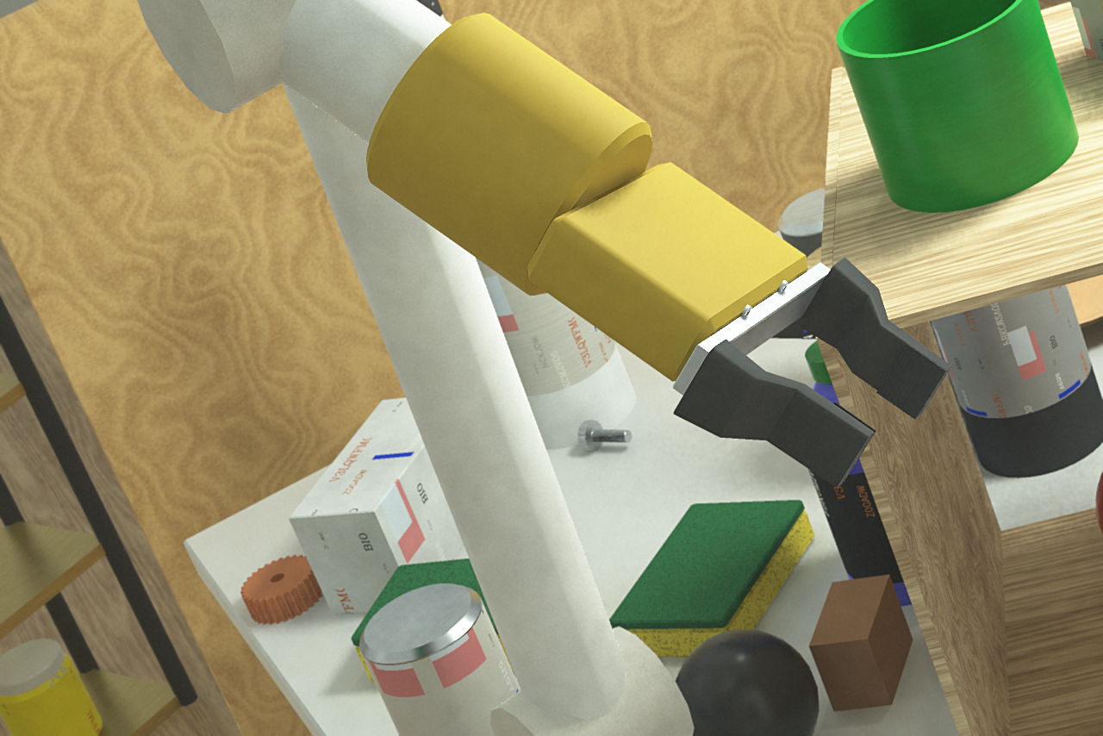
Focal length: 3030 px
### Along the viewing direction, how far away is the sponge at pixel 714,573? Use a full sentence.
In this image, the depth of the sponge at pixel 714,573 is roughly 165 centimeters.

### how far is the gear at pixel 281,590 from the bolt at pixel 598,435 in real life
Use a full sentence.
The real-world distance between the bolt at pixel 598,435 and the gear at pixel 281,590 is approximately 22 centimeters.

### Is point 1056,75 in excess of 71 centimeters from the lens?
yes

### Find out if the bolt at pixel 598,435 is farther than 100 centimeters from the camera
yes

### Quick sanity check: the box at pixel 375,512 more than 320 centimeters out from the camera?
no

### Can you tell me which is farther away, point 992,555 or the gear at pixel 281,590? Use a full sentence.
Of point 992,555 and the gear at pixel 281,590, the one sitting further away is the gear at pixel 281,590.

